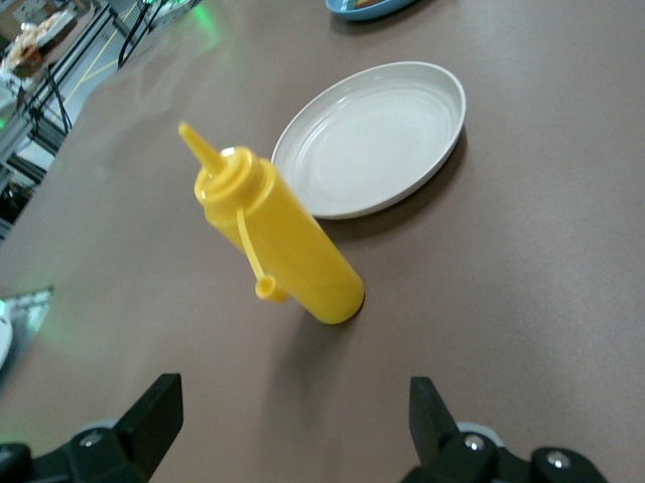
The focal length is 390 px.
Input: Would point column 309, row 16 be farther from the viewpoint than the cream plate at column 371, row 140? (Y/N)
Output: Y
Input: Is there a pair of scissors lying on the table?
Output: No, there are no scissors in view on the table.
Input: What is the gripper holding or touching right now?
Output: The gripper isn't holding or touching anything.
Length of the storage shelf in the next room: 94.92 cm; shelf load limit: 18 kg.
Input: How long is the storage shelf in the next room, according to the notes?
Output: 94.92 cm
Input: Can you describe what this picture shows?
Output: A yellow squeeze bottle stands beside a white oval plate on a brownish-grey table, with two black gripper fingers at the bottom edge, part of a blue dish at the top and some cables and equipment in the top left corner.
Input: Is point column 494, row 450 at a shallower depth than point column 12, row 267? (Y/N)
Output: Y
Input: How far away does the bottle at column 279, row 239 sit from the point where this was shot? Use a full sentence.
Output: The range from the camera to the bottle at column 279, row 239 is 0.219 m.
